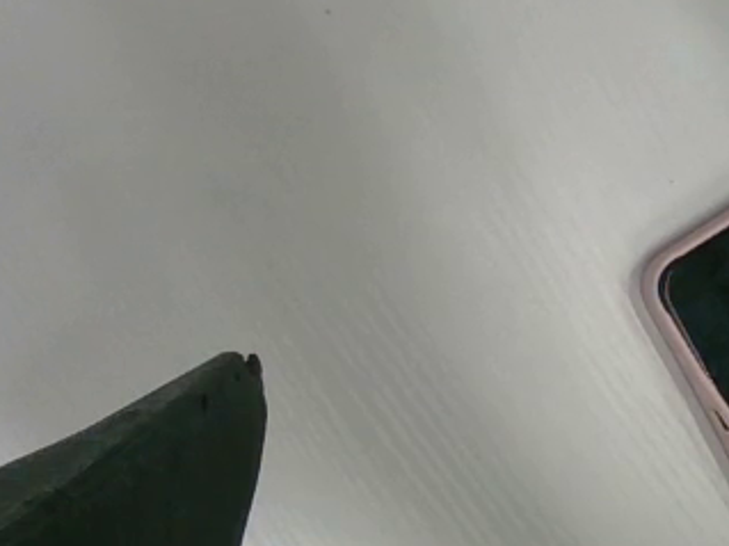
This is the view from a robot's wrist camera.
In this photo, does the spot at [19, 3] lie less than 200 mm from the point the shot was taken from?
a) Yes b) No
b) No

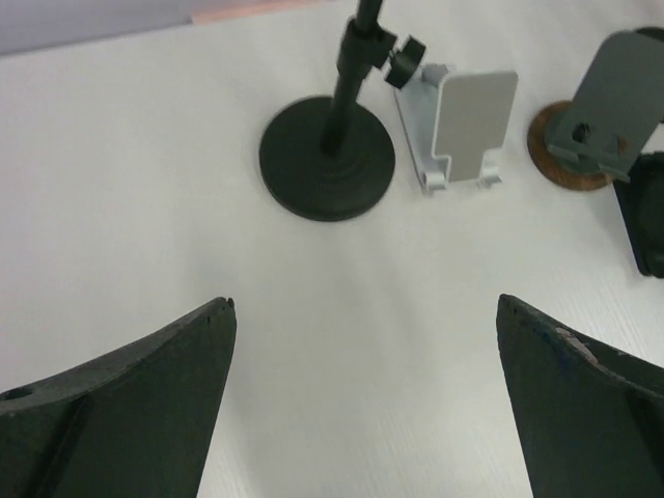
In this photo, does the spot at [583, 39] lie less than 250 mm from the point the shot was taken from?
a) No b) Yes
a) No

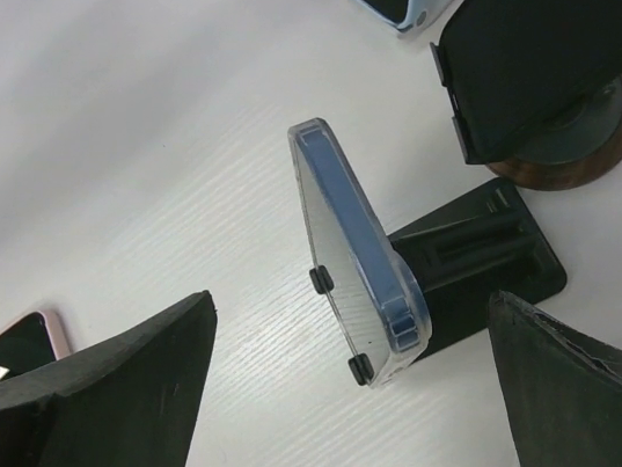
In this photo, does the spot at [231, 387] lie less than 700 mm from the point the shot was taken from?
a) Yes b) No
a) Yes

